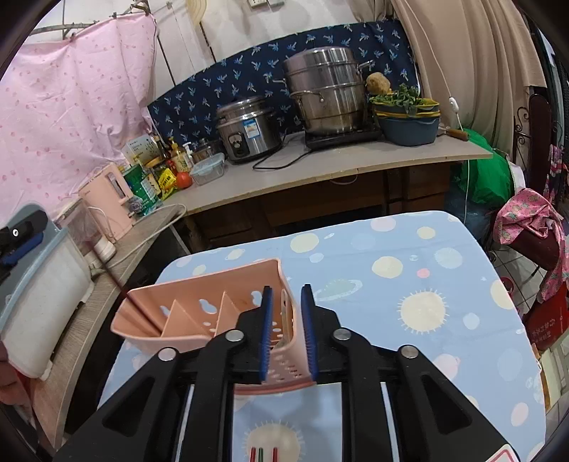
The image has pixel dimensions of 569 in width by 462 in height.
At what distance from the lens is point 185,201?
73.8 cm

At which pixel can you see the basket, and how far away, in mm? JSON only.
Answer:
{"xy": [199, 313], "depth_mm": 212}

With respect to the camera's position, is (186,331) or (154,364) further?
(186,331)

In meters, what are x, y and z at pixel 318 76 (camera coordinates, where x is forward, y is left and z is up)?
(0.566, -0.105, 0.525)

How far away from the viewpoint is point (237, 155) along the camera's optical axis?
83.2cm

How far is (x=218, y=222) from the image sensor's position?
81.5 centimetres

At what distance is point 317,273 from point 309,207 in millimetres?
429

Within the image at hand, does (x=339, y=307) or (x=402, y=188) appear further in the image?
(x=402, y=188)

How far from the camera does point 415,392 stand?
0.147 feet

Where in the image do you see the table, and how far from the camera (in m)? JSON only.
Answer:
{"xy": [391, 256], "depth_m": 0.315}

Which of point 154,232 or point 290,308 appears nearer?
point 290,308

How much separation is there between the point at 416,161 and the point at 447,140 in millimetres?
252

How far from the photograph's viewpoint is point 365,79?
67.6 centimetres

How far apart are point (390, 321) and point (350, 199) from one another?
53.7 cm

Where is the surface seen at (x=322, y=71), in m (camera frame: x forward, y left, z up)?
(0.551, -0.116, 0.537)

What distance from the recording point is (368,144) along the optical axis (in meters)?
0.674

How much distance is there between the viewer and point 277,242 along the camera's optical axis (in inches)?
17.18

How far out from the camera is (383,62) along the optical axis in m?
0.695

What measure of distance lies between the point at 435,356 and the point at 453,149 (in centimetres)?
63.9
